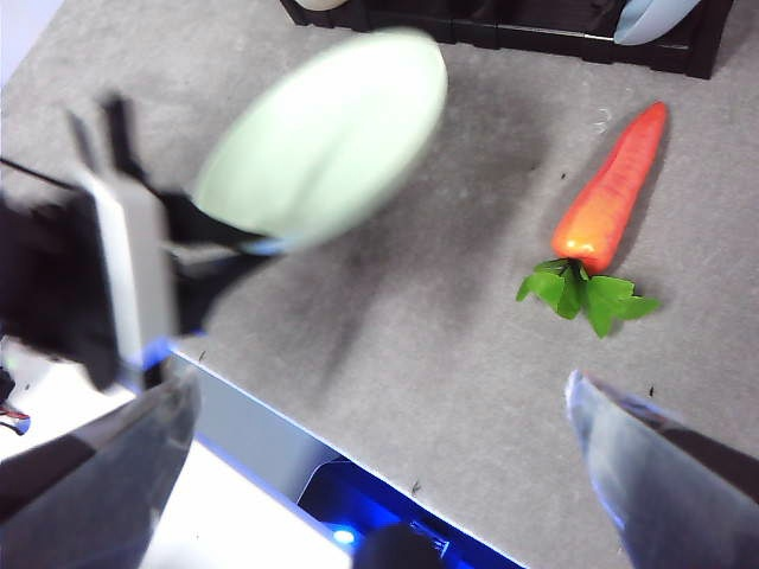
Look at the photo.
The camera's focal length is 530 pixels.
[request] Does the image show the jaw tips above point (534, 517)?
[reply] yep
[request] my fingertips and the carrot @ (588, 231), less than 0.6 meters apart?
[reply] yep
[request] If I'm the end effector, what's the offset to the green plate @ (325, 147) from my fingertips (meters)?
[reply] left 0.046; up 0.022; forward 0.293
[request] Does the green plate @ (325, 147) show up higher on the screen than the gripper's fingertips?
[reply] yep
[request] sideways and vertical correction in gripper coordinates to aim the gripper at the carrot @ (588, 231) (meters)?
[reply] right 0.128; down 0.021
